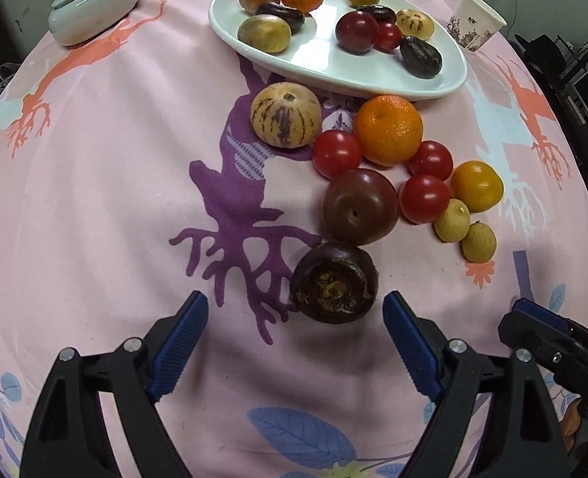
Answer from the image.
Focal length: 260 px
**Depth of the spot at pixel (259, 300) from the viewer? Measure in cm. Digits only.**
13.1

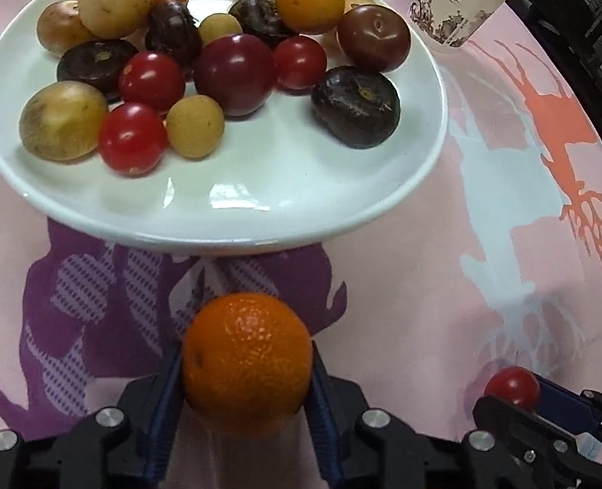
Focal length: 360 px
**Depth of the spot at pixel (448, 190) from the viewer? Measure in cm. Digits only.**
19.5

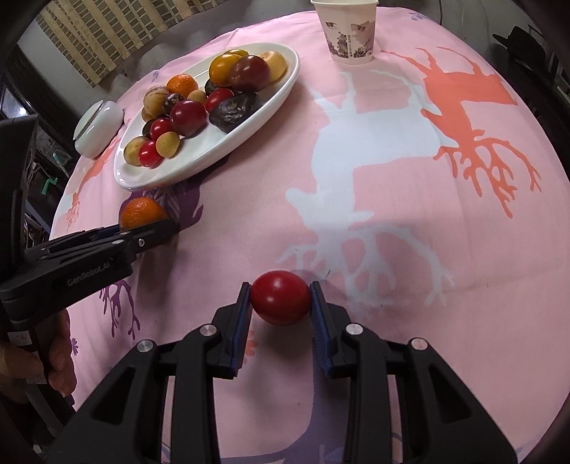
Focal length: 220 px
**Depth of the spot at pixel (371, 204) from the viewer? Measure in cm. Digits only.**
13.0

